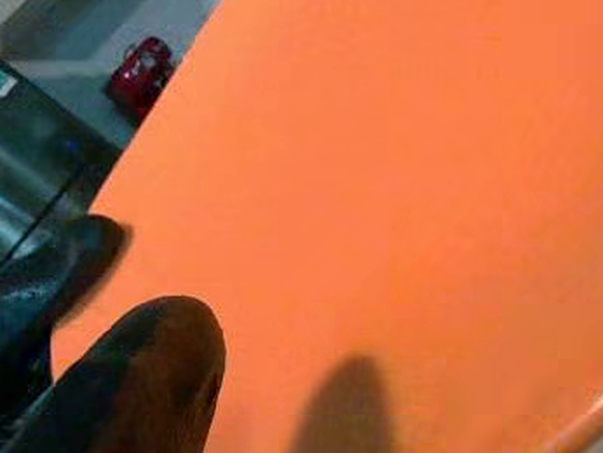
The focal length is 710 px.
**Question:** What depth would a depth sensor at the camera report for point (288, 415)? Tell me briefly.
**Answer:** The camera is 11.9 cm from point (288, 415).

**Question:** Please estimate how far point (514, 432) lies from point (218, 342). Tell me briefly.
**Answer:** Best guess: 4.1 cm.

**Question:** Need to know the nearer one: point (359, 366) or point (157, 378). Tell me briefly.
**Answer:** That would be point (157, 378).

